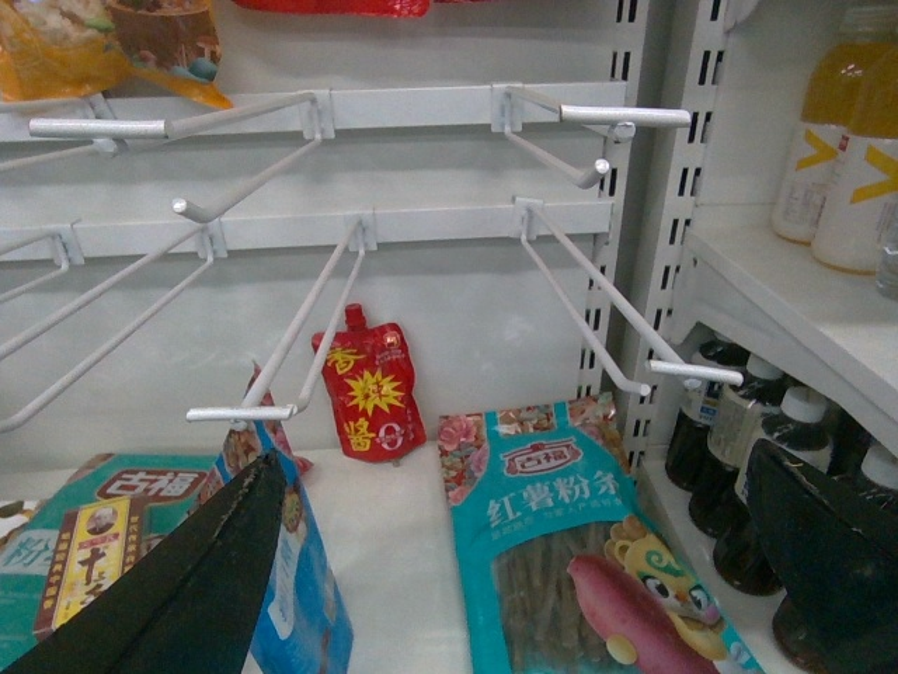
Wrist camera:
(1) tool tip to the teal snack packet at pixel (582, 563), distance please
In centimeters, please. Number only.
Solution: 37.5
